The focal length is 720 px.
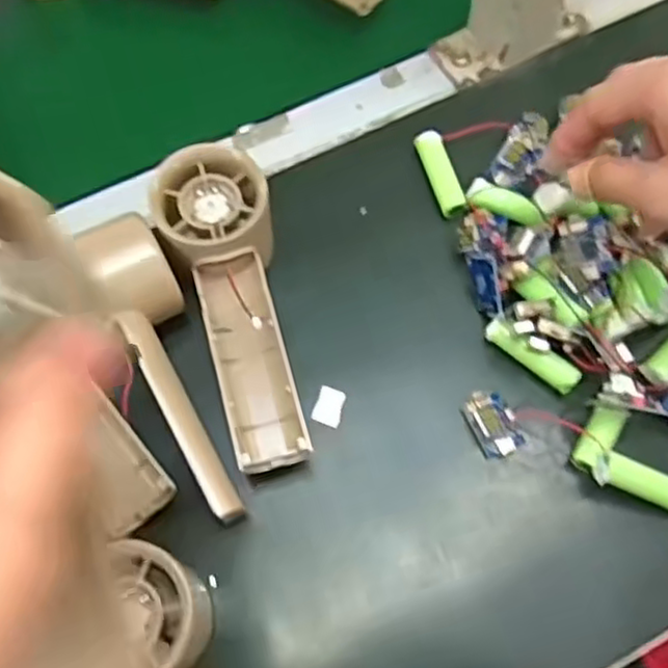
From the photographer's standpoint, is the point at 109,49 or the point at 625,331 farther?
the point at 109,49

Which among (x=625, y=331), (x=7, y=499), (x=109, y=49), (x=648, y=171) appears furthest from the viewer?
(x=109, y=49)

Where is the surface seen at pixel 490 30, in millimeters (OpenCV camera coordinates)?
(91, -176, 424)

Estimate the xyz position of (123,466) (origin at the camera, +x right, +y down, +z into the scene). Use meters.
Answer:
(-0.096, 0.060, 0.322)

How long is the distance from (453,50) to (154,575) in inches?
13.50

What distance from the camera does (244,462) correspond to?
12.63 inches

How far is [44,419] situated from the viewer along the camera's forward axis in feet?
0.497

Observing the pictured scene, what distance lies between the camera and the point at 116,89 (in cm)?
56.7

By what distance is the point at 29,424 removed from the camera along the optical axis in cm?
14.8

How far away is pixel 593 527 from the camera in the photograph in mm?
343

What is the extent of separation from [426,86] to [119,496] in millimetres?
296

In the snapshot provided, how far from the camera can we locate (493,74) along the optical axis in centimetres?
44.1

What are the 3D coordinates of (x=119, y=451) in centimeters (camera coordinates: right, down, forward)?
(-9.7, 5.4, 32.4)

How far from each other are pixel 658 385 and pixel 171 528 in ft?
0.802

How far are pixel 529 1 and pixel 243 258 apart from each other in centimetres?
21.8

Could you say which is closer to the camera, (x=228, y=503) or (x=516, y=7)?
(x=228, y=503)

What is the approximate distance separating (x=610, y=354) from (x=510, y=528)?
95 mm

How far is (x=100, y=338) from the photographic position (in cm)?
17.5

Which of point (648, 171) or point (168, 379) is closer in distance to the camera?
point (648, 171)

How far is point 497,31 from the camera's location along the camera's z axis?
423 millimetres

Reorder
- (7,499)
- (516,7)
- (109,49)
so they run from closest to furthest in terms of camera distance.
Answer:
(7,499) < (516,7) < (109,49)

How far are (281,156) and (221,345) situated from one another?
0.444 ft

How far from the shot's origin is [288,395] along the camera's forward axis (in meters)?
0.335
